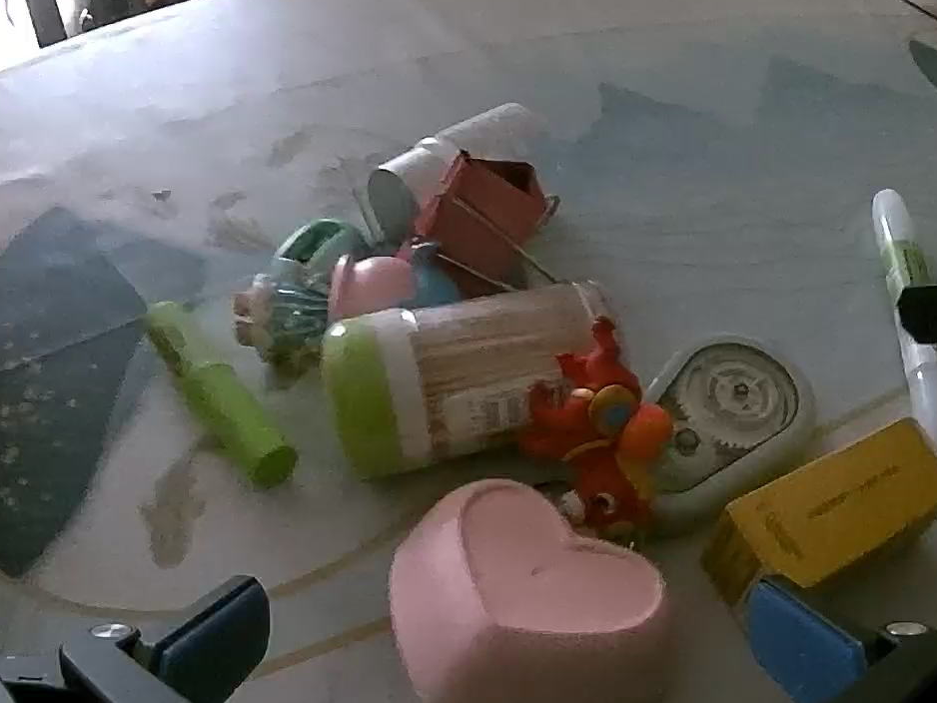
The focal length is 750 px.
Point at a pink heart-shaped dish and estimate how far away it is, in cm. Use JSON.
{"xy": [527, 623], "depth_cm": 15.6}
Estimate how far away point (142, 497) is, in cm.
21.4
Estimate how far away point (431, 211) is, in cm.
24.2
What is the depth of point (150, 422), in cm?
23.1
